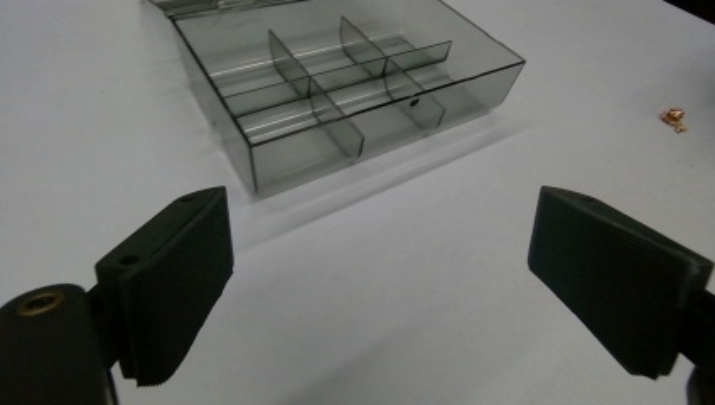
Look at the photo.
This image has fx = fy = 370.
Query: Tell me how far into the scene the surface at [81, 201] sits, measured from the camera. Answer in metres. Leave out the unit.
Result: 0.183
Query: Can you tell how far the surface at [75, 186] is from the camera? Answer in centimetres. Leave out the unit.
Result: 18.7
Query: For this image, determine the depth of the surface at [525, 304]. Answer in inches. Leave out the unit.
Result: 7.0
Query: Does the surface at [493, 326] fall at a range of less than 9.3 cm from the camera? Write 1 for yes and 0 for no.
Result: 0
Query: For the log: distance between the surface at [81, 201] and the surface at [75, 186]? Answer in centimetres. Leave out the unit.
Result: 1.2
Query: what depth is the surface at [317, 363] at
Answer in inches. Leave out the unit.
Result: 5.9
